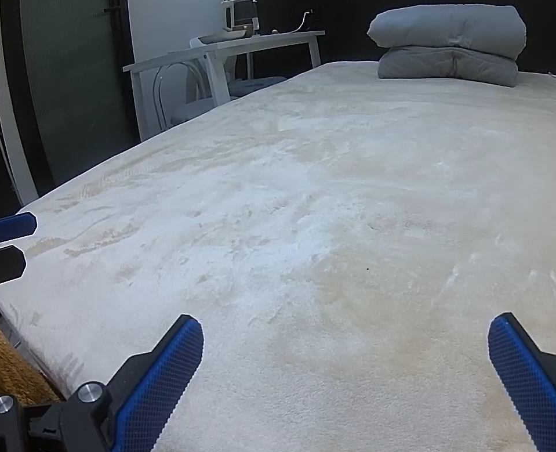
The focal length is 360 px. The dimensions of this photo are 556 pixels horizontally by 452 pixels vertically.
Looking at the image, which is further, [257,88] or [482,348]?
[257,88]

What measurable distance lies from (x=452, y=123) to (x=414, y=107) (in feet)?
0.555

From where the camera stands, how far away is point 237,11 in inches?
64.63

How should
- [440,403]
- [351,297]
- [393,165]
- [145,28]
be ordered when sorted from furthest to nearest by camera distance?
[145,28], [393,165], [351,297], [440,403]

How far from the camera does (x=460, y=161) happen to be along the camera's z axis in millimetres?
510

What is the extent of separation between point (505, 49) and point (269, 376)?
149.6 cm

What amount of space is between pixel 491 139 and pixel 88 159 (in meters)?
1.613

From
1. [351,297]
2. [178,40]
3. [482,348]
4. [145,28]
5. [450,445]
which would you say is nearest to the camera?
[450,445]

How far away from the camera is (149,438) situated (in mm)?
76

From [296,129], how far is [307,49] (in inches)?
56.76

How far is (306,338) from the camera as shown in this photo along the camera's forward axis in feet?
0.895

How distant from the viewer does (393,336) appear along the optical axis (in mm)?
254

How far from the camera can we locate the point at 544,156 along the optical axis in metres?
0.489

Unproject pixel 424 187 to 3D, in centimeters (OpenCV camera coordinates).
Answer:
(19.7, -5.3, 45.3)

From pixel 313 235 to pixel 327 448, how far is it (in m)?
0.242

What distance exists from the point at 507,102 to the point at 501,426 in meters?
0.995

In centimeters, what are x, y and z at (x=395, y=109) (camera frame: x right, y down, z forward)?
(29.1, -30.0, 83.8)

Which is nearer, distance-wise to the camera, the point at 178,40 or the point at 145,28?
the point at 145,28

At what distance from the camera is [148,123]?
160.0 centimetres

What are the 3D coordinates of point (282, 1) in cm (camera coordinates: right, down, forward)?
(-2.9, -137.5, 188.5)

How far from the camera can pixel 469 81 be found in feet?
3.889

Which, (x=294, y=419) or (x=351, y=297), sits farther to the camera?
(x=351, y=297)

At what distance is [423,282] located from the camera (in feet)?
0.976
